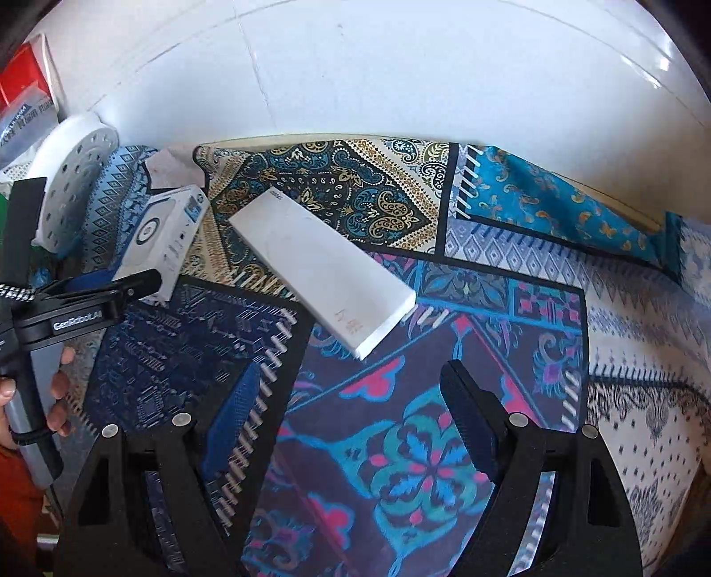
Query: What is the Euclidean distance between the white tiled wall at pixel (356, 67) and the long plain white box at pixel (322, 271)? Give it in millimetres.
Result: 147 mm.
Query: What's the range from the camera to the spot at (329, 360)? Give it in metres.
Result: 0.156 m.
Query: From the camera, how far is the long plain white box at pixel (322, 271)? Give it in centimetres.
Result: 16.4 cm.
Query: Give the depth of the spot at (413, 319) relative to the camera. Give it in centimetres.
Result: 16.1 cm.
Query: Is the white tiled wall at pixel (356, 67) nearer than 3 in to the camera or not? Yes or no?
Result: No.
